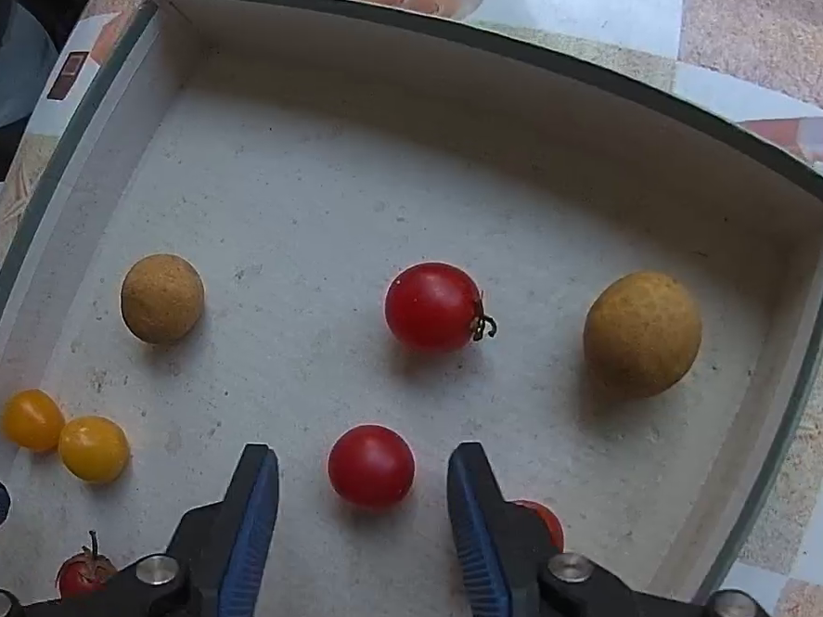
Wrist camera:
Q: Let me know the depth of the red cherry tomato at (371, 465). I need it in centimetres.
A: It's roughly 12.1 centimetres from the lens.
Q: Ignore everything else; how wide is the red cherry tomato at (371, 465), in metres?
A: It measures about 0.019 metres.
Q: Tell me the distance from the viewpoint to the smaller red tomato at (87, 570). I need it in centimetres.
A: The smaller red tomato at (87, 570) sits about 15.0 centimetres away.
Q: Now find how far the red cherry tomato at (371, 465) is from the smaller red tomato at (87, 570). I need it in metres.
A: About 0.102 metres.
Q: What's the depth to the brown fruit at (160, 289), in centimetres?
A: 14.8 centimetres or so.
